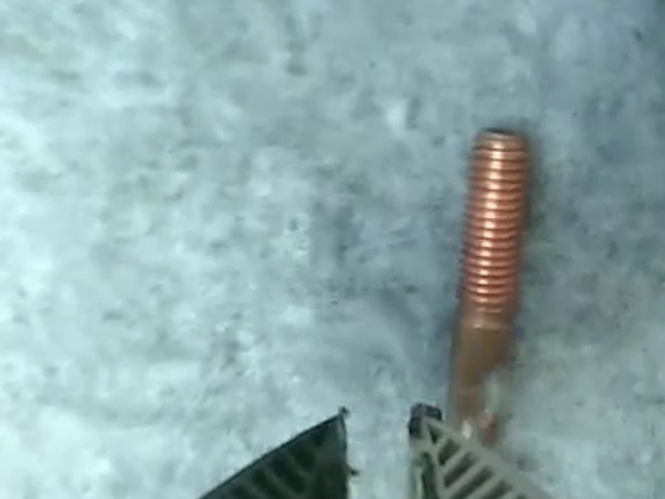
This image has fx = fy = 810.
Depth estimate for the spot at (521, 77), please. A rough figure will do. 5in
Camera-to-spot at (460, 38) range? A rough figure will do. 5in
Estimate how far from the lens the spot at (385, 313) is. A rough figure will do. 5in
